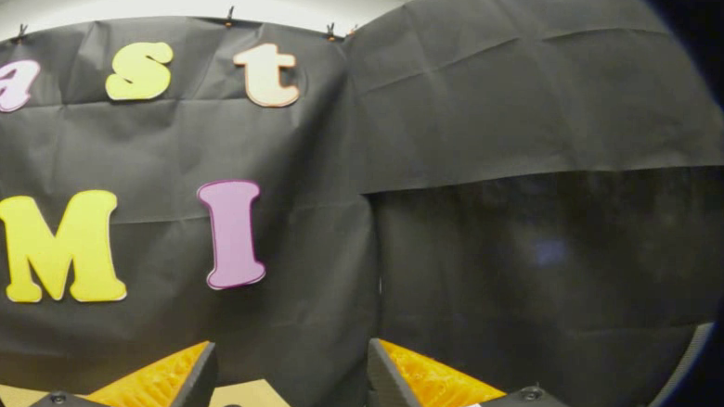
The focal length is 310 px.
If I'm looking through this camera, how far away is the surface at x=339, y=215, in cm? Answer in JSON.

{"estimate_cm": 90.7}

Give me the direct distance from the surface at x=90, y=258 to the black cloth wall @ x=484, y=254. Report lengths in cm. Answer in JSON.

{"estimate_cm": 97.0}

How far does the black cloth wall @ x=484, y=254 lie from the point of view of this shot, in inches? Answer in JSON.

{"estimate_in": 28.2}

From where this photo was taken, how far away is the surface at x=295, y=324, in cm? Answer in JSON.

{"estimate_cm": 79.8}

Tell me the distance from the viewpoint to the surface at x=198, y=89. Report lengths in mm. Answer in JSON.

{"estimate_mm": 731}

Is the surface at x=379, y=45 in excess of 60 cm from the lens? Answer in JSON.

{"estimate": true}

